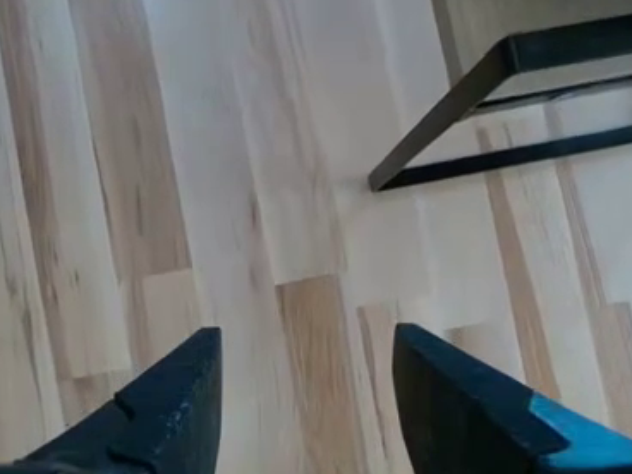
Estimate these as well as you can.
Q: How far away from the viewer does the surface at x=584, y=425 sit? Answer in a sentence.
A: The surface at x=584, y=425 has a depth from the camera of 7.0 cm.
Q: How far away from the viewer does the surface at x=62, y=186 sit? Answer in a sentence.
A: The surface at x=62, y=186 has a depth from the camera of 30.9 cm.
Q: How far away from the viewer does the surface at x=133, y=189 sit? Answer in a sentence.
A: The surface at x=133, y=189 has a depth from the camera of 31.5 cm.
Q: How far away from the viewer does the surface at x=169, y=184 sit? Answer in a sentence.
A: The surface at x=169, y=184 has a depth from the camera of 31.8 cm.
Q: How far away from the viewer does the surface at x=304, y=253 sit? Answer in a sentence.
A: The surface at x=304, y=253 has a depth from the camera of 32.5 cm.
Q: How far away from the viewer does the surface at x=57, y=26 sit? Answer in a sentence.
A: The surface at x=57, y=26 has a depth from the camera of 31.6 cm.
